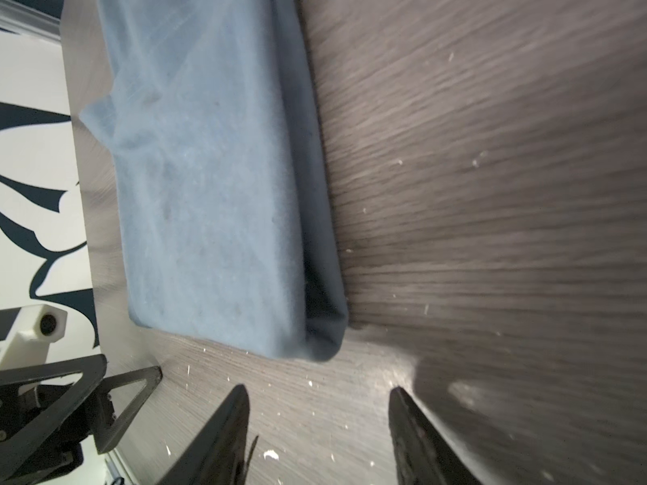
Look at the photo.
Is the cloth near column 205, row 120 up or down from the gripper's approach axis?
Up

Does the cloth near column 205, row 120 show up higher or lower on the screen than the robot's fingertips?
Higher

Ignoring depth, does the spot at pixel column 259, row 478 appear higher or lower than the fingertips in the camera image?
Lower

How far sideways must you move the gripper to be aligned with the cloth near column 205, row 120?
Left: 5.2 cm

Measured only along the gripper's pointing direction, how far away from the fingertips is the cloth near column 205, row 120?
7.6 cm

